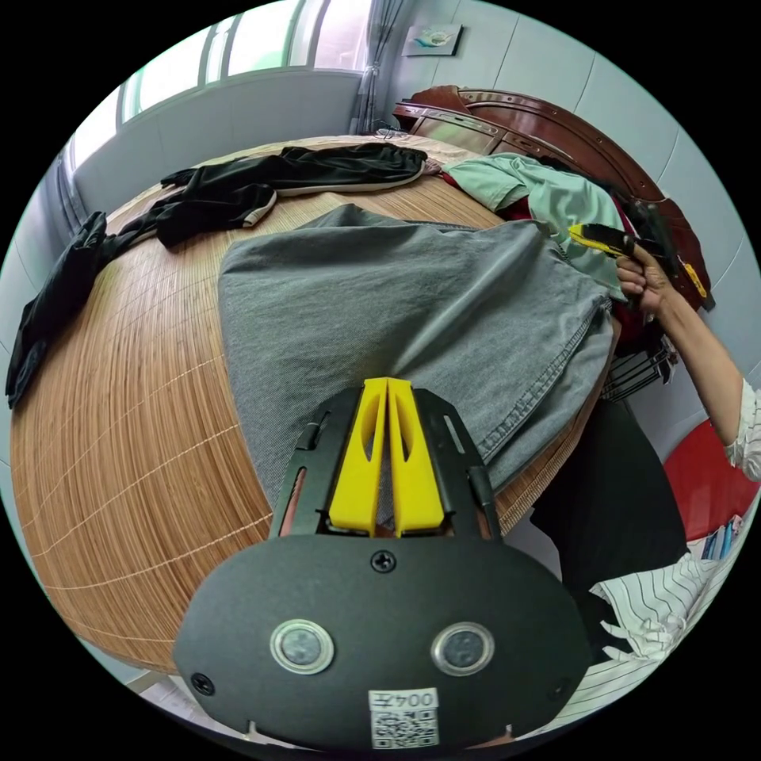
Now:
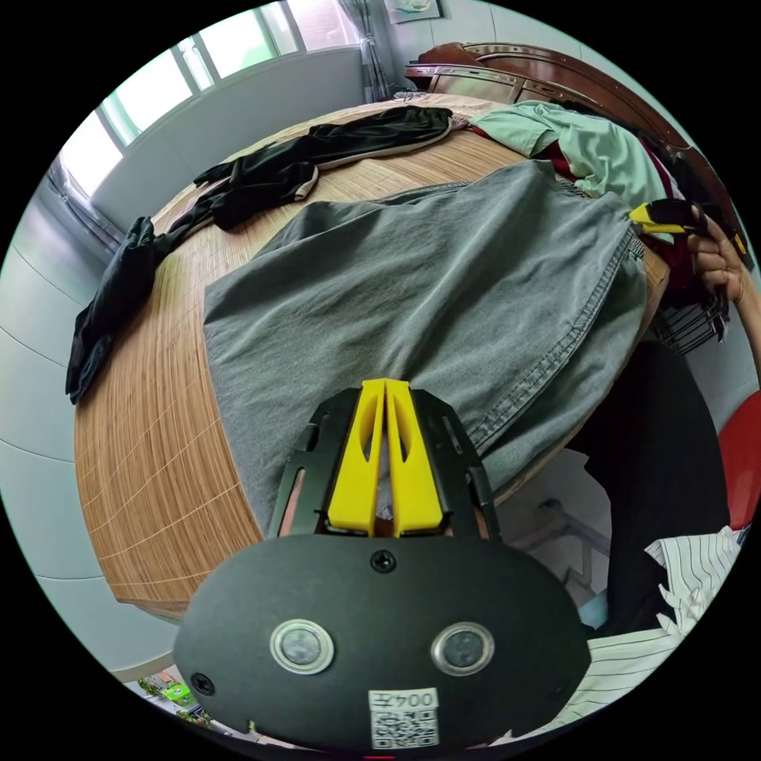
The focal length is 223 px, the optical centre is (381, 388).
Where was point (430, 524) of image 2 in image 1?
on the gripper
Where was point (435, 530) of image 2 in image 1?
on the gripper
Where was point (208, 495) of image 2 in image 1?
[128, 568]
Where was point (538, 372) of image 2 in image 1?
moved
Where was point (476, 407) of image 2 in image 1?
hidden
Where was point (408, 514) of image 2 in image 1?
on the gripper
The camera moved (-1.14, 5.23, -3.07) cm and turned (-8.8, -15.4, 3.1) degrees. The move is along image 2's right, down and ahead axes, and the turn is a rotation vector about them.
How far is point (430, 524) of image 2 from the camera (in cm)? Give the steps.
In image 1: it moves with the camera, so can't triangulate
Estimated depth ≈ 6.0 cm
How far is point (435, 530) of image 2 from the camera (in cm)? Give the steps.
In image 1: it moves with the camera, so can't triangulate
Estimated depth ≈ 6.0 cm
